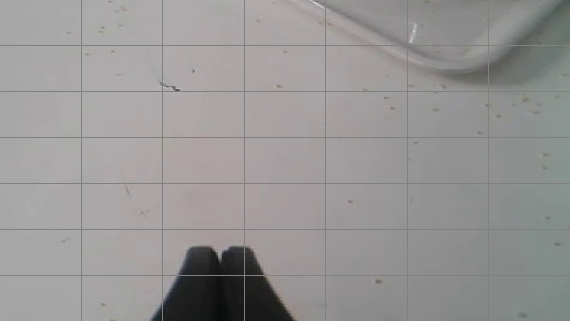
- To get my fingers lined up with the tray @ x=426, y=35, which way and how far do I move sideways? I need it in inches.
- right 4.5 in
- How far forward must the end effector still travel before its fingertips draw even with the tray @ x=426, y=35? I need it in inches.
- 8.4 in
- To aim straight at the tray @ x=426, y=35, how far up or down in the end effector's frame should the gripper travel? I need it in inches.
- up 0.4 in
